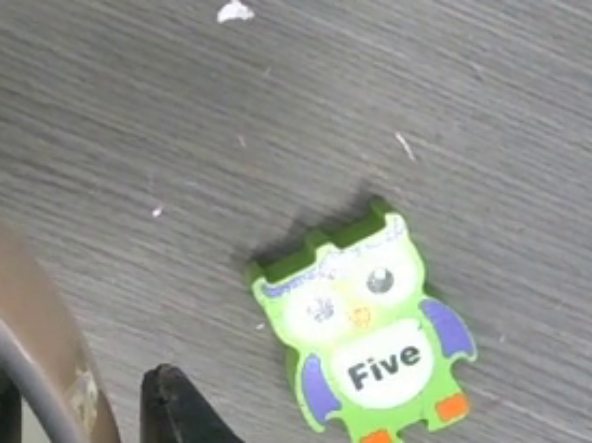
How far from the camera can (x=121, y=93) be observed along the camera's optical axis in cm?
27.6

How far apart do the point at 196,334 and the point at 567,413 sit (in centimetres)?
12.3

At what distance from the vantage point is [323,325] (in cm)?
28.2

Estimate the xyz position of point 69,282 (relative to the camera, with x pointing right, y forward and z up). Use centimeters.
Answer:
(-7.1, 28.5, -1.9)

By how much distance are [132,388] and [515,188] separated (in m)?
0.133

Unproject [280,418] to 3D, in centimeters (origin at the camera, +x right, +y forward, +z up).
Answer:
(-0.6, 30.7, -6.4)

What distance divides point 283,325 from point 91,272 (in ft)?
0.201

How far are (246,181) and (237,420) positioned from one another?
0.079m

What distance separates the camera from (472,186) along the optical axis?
0.301 metres

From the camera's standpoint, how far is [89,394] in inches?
4.30

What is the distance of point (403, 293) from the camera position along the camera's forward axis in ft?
0.932

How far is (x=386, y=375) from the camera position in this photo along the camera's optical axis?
289mm

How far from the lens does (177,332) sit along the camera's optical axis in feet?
0.966

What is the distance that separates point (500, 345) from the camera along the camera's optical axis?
0.314 metres

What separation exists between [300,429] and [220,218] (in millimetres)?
76

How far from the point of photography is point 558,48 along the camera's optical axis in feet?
0.970

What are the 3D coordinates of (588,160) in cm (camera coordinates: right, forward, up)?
(8.5, 30.5, 1.8)

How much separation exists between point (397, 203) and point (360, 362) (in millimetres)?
50
